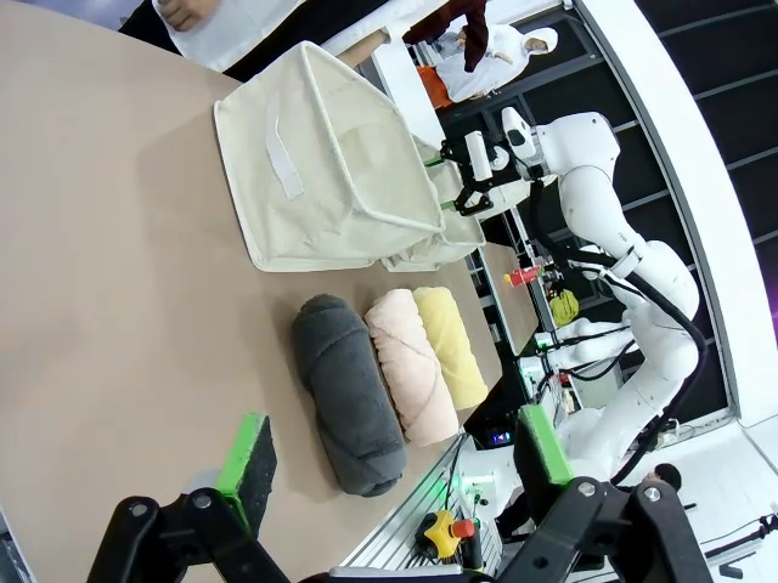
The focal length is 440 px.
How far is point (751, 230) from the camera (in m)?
3.353
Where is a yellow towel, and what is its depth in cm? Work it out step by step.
Position in the image: (446, 334)
Opposite edges: (429, 288), (473, 405)
Span in pixels = sqrt((473 - 429)**2 + (405 - 288)**2) = 125 px
Physical span ~ 21.3 cm
Depth = focal length * physical span / span in pixels = 440 * 21.3 / 125 = 75.0 cm
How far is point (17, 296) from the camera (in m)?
0.212
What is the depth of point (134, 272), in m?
0.308
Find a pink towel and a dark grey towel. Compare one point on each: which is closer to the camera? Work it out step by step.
Pink towel: at (409, 361), depth ~ 58.1 cm
Dark grey towel: at (360, 431), depth ~ 41.4 cm
Comparison: 41.4 < 58.1
Closer: dark grey towel
